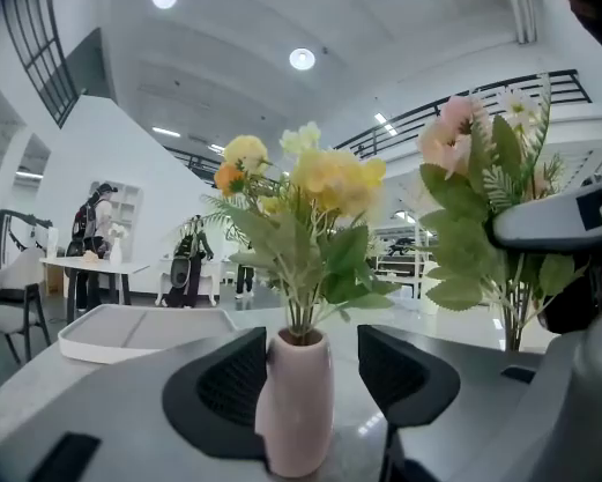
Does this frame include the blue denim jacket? no
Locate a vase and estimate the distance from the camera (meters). (297, 401), 0.08 metres
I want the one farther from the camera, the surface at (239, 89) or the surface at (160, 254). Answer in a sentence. The farther one is the surface at (239, 89).
